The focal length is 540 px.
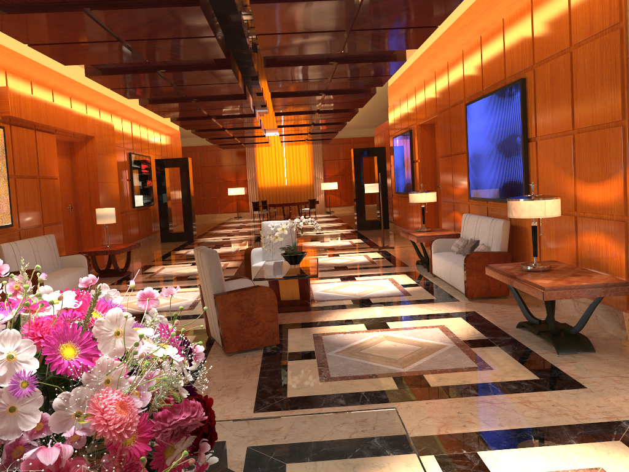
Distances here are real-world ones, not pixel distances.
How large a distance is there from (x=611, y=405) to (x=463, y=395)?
0.91 meters

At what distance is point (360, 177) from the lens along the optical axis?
648 inches

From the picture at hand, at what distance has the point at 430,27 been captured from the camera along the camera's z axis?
6499 millimetres

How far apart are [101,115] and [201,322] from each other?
7782mm

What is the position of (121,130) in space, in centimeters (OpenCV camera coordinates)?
(-483, -210, 1366)

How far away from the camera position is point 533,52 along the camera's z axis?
6065 millimetres

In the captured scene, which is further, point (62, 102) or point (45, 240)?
point (62, 102)

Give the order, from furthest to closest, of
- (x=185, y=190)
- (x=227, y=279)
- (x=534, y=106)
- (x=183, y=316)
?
1. (x=185, y=190)
2. (x=183, y=316)
3. (x=534, y=106)
4. (x=227, y=279)

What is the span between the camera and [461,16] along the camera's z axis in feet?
27.8

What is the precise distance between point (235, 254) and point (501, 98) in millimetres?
7270

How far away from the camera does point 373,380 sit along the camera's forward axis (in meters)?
4.11

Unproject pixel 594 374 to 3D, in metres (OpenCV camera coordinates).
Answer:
(2.05, 1.17, 3.98)

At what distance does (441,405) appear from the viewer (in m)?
3.59

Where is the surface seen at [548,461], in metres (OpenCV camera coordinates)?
(1.22, 1.28, 2.83)

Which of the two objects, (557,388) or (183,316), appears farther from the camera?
(183,316)

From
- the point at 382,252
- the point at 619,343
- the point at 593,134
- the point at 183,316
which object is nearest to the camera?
the point at 619,343

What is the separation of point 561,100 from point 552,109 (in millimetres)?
196

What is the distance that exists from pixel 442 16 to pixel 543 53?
1.15 meters

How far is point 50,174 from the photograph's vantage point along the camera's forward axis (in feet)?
31.0

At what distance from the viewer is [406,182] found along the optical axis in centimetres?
1272

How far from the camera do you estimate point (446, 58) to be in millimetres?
9355

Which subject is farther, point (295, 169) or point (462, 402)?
point (295, 169)

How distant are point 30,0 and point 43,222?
191 inches
